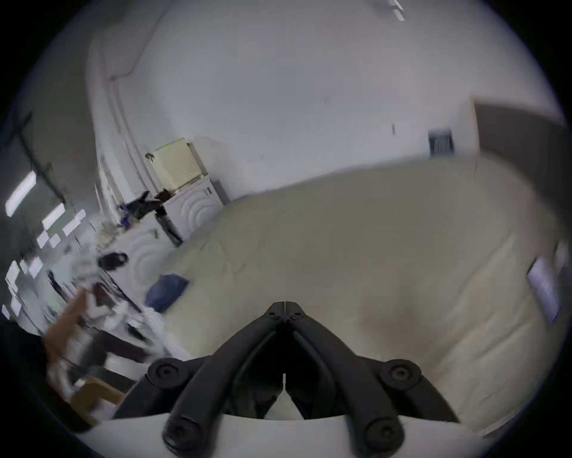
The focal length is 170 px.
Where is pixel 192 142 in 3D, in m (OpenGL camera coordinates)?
(-0.984, 0.911, -1.464)

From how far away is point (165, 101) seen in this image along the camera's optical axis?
122.2 centimetres

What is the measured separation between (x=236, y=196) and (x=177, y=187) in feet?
1.96

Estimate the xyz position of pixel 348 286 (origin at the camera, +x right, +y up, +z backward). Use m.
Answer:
(0.137, -0.126, -0.343)

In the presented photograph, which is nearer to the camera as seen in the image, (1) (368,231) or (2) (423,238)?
(2) (423,238)

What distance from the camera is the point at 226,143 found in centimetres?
132.6

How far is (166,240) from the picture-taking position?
3.585ft

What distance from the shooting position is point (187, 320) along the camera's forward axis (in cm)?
43.1

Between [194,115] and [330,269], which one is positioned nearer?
[330,269]

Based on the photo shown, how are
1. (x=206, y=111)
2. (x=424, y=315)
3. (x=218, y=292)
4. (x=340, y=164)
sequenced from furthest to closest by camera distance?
(x=206, y=111)
(x=340, y=164)
(x=218, y=292)
(x=424, y=315)

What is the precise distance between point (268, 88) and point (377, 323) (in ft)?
4.43

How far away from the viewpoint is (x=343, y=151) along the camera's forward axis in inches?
39.22

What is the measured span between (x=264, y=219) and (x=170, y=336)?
65.4 centimetres

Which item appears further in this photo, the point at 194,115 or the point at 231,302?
the point at 194,115

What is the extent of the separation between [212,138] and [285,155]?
76.0cm

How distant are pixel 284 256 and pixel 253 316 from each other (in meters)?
0.21

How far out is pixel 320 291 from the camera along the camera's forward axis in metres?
0.36

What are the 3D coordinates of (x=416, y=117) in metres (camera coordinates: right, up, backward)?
(0.767, 0.659, -0.654)

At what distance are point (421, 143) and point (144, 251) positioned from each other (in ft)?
6.51

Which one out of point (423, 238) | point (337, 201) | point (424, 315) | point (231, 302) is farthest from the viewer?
point (337, 201)

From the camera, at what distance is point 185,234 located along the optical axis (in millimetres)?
1247

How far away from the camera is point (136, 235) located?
892 millimetres

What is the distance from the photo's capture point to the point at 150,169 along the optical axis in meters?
1.61
